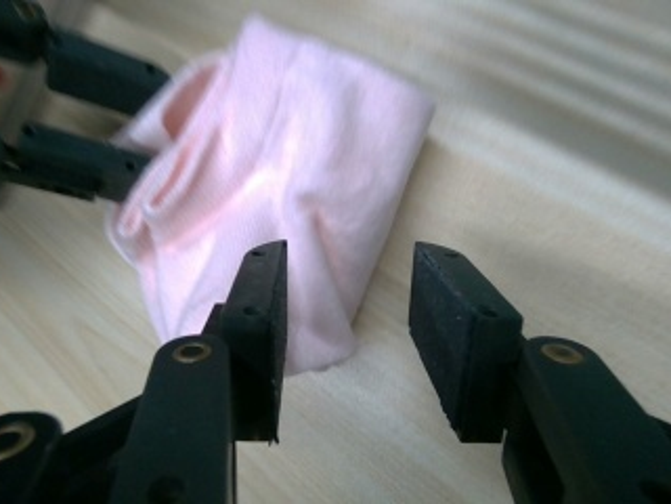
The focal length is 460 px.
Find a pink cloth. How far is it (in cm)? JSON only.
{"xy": [284, 129], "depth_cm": 10.7}
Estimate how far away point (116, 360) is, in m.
0.17
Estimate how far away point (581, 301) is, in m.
0.12
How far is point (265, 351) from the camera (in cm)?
7.1
